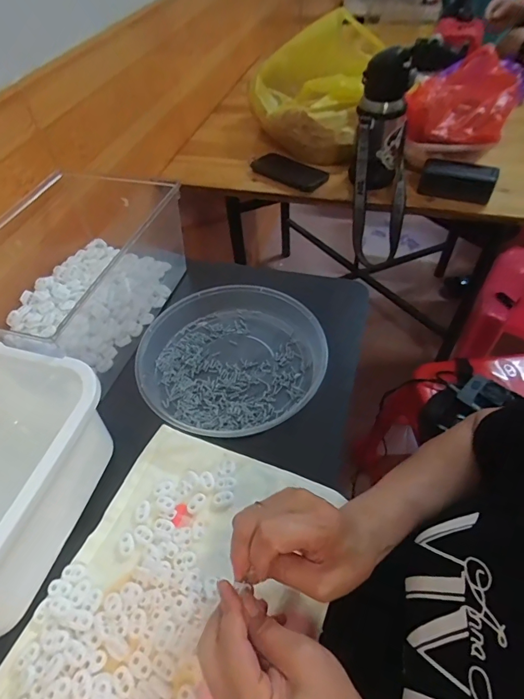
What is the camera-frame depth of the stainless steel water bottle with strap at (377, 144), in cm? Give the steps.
Edge pixels: (387, 48), (373, 269)
Real size parallel to the image plane ≈ 43.0 cm
Size in pixels = √((387 - 373)² + (269 - 48)²) = 221 px
Focal length ≈ 410 px
Depth = focal length × real size / size in pixels = 410 × 43.0 / 221 = 79.8 cm
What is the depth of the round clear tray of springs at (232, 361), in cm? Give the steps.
Edge pixels: (135, 358), (328, 358)
Real size parallel to the image plane ≈ 25.1 cm
Size in pixels = 328 - 135 = 193 px
Depth = focal length × real size / size in pixels = 410 × 25.1 / 193 = 53.3 cm
